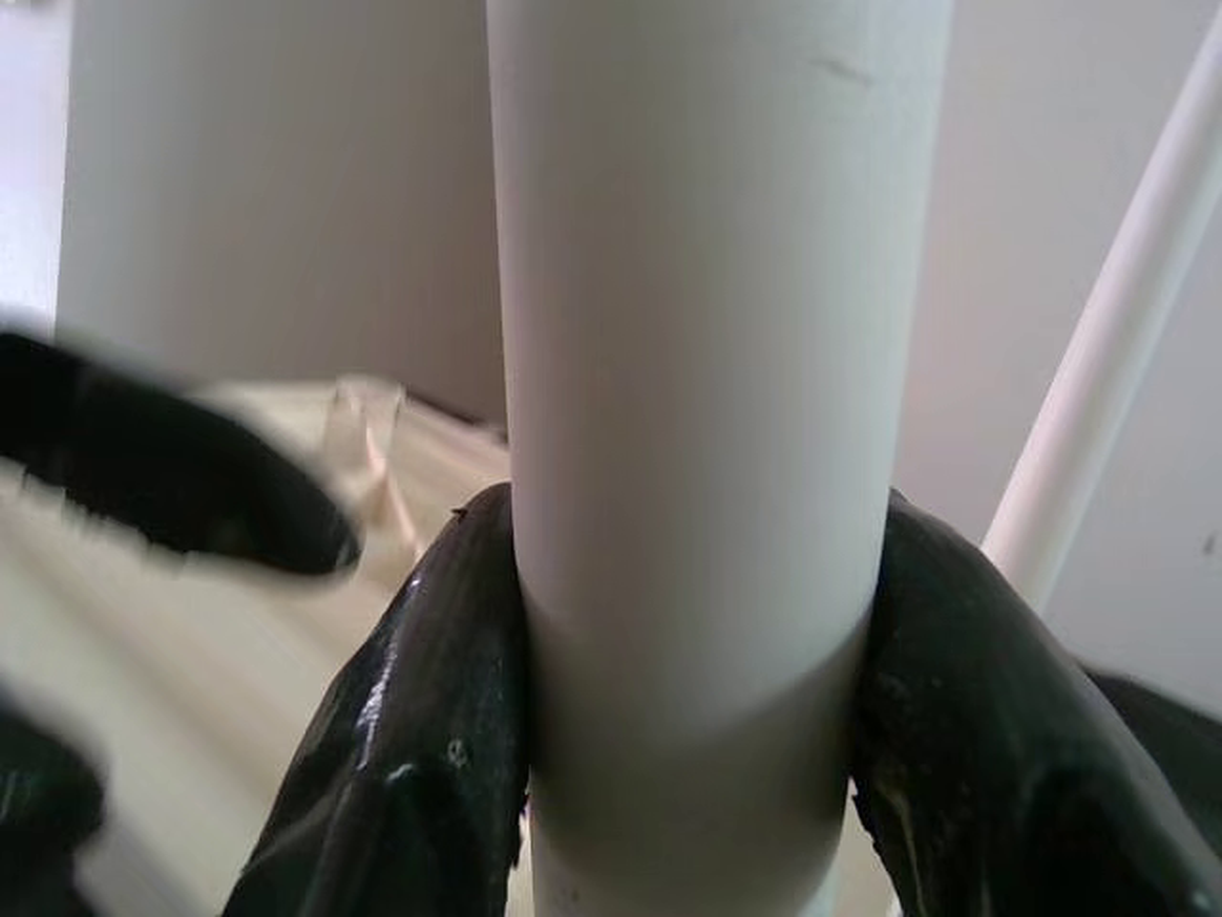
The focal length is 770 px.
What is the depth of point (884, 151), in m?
0.058
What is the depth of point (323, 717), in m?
0.061
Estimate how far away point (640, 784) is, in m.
0.068
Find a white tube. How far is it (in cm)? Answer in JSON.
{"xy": [715, 163], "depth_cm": 5.5}
